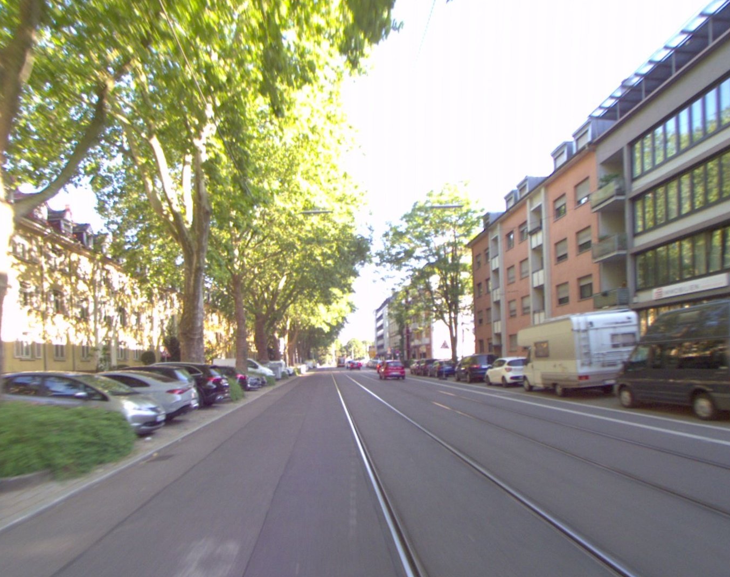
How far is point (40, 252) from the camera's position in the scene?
29556 millimetres

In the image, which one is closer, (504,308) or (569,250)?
(569,250)

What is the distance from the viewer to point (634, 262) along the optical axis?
1050 inches

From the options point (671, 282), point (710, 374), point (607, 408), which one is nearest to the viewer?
point (710, 374)

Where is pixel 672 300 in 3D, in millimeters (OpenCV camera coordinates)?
(13712, 769, 23537)

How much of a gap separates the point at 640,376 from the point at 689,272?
11.7 meters

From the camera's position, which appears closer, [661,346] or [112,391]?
[112,391]

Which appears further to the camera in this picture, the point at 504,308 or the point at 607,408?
the point at 504,308

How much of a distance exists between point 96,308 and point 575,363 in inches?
1317

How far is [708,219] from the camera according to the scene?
22.0 meters

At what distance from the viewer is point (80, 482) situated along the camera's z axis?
21.6 feet

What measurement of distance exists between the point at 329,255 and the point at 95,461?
31593mm

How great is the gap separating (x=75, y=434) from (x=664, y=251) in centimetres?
2806

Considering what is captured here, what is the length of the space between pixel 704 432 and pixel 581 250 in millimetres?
23841

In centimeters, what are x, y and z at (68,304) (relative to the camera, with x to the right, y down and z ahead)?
(-2024, 117, 3199)

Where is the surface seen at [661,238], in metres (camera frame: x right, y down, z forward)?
(13.51, -2.02, 24.50)

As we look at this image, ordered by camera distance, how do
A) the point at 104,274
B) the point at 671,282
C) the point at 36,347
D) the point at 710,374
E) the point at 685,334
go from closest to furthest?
1. the point at 710,374
2. the point at 685,334
3. the point at 671,282
4. the point at 36,347
5. the point at 104,274

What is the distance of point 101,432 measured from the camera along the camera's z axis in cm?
763

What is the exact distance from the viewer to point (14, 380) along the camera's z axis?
977 centimetres

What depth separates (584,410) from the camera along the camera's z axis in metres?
14.2

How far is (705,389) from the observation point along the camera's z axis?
11.6 metres

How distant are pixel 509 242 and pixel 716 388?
111ft

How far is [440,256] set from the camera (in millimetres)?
46241
